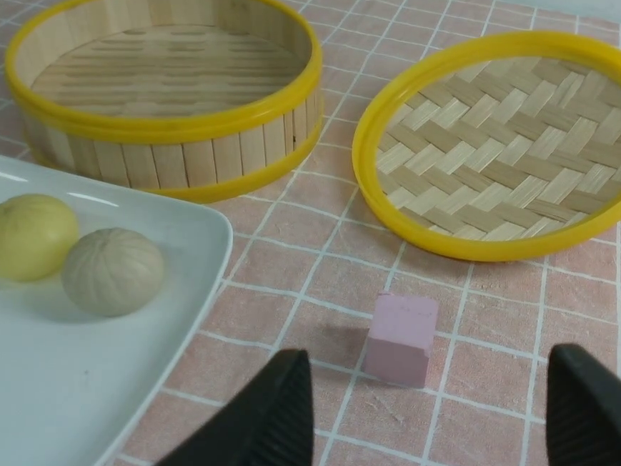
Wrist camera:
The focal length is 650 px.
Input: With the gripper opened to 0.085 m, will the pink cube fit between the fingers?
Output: yes
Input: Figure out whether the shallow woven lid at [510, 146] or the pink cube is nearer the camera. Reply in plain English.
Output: The pink cube, I think.
